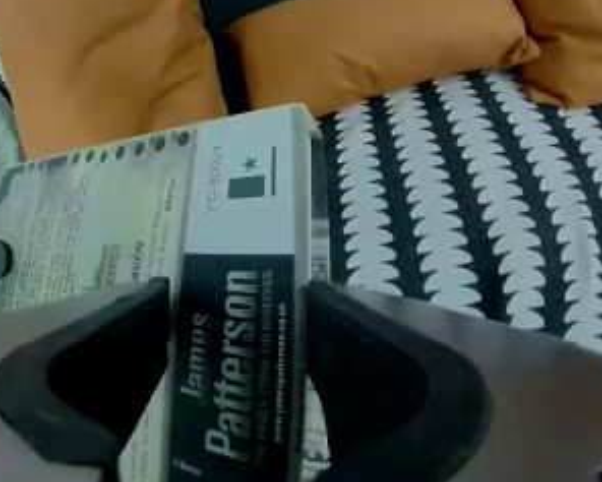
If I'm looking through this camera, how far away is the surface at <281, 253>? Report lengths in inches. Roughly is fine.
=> Estimated at 4 inches.
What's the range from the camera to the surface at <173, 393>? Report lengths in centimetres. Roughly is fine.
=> Looks like 11 centimetres.
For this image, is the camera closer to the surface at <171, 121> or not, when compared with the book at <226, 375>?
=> no
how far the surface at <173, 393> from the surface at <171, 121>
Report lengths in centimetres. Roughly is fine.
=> approx 29 centimetres
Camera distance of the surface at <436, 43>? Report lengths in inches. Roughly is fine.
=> Roughly 11 inches from the viewpoint.
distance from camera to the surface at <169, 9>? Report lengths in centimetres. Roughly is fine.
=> It's 23 centimetres away.
